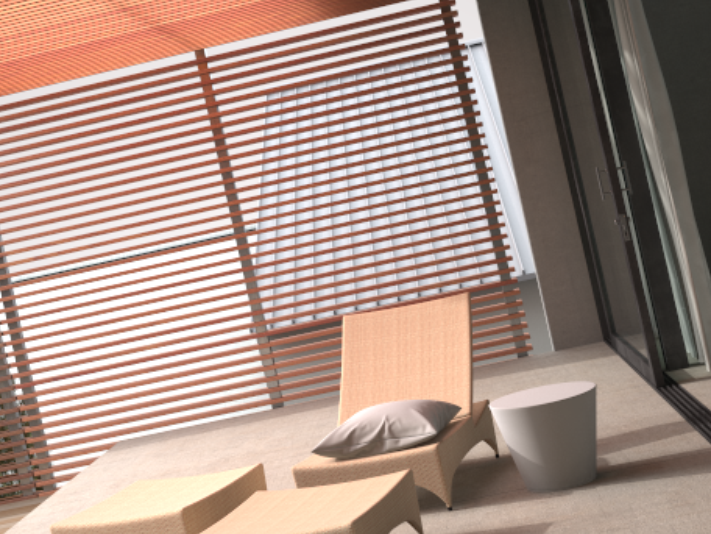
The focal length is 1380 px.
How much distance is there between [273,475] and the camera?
7.79 meters

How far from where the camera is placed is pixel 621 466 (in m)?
6.21

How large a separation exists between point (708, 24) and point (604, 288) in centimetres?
216

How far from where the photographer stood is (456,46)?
10.3 metres

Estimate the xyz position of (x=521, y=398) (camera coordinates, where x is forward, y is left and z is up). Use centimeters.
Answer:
(613, -73, -58)

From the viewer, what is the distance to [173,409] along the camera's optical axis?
1058 centimetres

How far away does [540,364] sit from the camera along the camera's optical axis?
9813mm

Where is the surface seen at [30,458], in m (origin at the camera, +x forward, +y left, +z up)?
(11.53, 2.72, -1.60)

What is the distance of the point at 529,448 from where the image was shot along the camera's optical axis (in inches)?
235

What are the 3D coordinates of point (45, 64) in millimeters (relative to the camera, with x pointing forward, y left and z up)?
(9355, 2130, 1389)

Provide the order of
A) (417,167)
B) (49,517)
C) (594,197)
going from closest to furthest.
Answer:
(49,517), (594,197), (417,167)

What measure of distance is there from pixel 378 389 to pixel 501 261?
143 inches

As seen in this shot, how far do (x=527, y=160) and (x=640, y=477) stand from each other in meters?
4.63

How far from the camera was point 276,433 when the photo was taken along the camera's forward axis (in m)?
9.30

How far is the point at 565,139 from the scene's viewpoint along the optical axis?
33.5 ft

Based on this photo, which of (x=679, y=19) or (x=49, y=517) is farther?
(x=679, y=19)

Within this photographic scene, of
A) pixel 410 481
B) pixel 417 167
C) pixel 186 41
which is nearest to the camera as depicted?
pixel 410 481

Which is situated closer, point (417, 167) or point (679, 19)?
point (679, 19)

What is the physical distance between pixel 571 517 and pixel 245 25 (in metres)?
5.15

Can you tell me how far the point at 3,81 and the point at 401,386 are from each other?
172 inches

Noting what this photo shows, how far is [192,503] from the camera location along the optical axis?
233 inches

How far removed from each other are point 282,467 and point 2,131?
4095 mm
